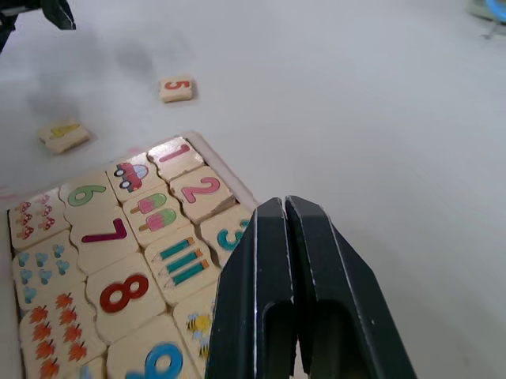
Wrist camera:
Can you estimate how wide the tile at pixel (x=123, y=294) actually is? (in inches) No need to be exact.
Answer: 1 inch
